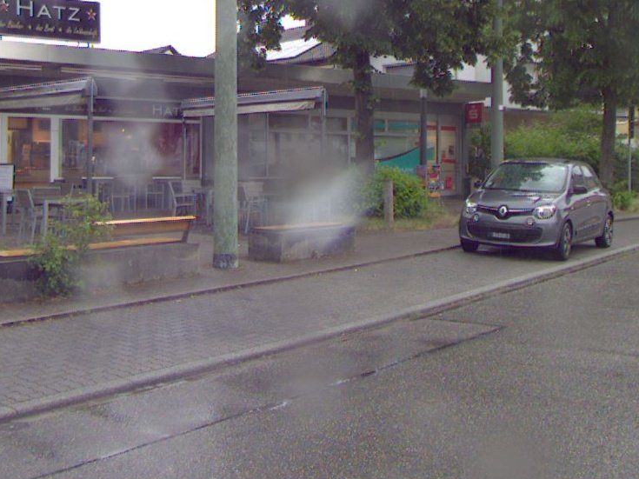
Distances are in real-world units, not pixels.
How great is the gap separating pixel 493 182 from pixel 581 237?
279 centimetres

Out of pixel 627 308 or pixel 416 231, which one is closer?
pixel 627 308

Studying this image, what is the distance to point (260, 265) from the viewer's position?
1132 cm

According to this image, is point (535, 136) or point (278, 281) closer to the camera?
point (278, 281)

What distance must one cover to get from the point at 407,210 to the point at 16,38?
9.65 meters

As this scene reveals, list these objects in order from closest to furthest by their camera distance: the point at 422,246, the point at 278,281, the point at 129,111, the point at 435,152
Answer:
1. the point at 278,281
2. the point at 422,246
3. the point at 129,111
4. the point at 435,152

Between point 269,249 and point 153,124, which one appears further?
point 153,124

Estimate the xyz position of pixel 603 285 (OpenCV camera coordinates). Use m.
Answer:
(3.37, 0.49, 11.24)

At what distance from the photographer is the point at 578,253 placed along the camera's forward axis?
47.5 ft

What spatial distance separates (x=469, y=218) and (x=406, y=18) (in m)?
6.82

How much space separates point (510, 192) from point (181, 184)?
8087 millimetres

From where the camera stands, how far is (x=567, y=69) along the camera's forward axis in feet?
84.4

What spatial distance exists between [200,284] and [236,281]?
1.78 ft

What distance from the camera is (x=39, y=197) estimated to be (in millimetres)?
13234

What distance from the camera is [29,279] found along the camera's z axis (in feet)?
28.4

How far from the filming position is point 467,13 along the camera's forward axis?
20.9 metres

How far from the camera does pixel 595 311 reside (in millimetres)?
9240

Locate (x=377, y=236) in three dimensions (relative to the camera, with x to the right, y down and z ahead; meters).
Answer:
(0.95, -0.07, 15.28)

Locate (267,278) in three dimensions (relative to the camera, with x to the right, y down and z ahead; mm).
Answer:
(-653, 448, 10574)

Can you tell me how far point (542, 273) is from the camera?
12524 millimetres

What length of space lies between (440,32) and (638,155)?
1911 cm

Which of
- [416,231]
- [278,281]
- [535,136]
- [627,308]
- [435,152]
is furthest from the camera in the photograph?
[535,136]

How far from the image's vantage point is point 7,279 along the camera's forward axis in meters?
8.48
